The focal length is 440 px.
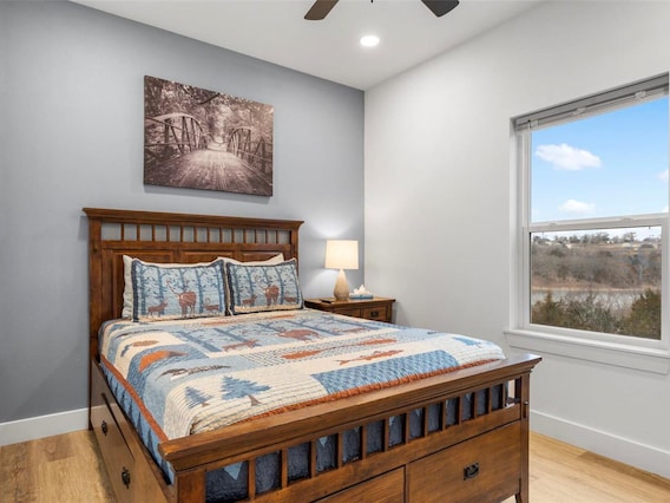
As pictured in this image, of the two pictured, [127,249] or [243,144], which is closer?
[127,249]

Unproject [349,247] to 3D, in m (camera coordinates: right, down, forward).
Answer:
(0.13, -0.04, 3.88)

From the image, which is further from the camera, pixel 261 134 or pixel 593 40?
pixel 261 134

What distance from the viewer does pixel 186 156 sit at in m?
3.28

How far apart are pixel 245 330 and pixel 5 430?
167 centimetres

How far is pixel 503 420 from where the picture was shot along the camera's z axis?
186cm

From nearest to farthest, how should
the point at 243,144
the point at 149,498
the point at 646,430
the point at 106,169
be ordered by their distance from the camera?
the point at 149,498
the point at 646,430
the point at 106,169
the point at 243,144

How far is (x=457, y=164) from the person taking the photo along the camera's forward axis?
3.44 m

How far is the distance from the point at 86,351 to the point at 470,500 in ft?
8.22

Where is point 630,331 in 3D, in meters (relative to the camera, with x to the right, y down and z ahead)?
(1.72, 0.46, 2.57)

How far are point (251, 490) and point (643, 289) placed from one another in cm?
243

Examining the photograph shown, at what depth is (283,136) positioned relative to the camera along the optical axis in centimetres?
383

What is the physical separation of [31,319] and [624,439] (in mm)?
3572

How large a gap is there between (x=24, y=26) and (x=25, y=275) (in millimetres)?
1540

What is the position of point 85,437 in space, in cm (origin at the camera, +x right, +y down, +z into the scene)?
(-158, 117, 277)

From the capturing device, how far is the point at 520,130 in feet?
10.1

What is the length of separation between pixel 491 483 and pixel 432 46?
10.0 ft

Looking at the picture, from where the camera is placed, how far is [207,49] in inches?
135

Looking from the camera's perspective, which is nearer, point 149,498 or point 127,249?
point 149,498

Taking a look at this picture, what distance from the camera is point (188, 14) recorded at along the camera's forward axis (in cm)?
302

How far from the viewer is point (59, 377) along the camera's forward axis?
283cm

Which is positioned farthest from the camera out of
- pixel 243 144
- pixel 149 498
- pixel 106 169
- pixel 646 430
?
pixel 243 144

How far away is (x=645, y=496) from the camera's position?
2.11m
